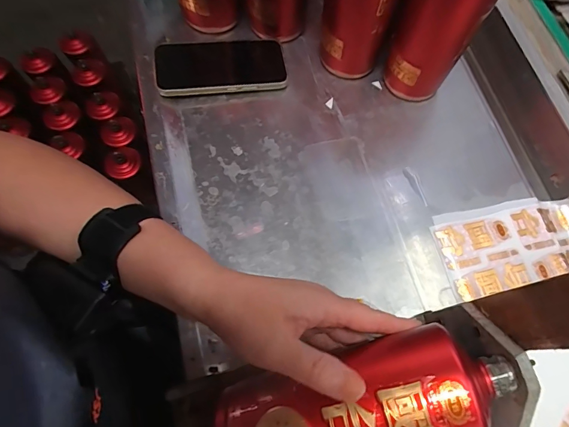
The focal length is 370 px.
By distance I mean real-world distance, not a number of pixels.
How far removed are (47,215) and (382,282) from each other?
30.3 centimetres

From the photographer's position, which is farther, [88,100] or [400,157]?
[88,100]

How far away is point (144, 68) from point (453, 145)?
0.387 meters

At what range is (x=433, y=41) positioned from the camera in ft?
1.271

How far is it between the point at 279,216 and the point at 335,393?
220 millimetres

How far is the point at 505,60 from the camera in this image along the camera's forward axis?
46.6 cm

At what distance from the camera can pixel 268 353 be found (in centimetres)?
22.3

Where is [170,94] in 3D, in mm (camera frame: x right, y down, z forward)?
(-133, -139, 448)

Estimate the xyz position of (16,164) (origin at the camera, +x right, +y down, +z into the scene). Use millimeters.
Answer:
(-208, -38, 306)

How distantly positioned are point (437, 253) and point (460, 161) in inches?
5.09

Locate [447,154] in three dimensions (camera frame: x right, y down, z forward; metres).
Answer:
(0.202, -0.073, 0.447)

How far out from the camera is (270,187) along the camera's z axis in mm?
417

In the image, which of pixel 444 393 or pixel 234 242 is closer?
pixel 444 393

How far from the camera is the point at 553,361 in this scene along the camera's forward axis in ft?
1.150

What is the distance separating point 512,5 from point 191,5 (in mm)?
426

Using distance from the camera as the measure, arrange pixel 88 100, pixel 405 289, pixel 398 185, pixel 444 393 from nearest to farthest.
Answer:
pixel 444 393 < pixel 405 289 < pixel 398 185 < pixel 88 100

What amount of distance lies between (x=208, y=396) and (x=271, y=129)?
0.945ft

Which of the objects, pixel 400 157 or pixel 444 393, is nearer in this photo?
pixel 444 393

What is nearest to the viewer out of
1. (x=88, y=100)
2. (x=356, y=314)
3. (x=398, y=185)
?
(x=356, y=314)

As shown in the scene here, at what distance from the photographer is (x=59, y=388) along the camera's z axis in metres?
0.244

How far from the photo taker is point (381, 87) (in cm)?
47.6

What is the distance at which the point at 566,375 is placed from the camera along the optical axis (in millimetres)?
348

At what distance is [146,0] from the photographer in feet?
1.638
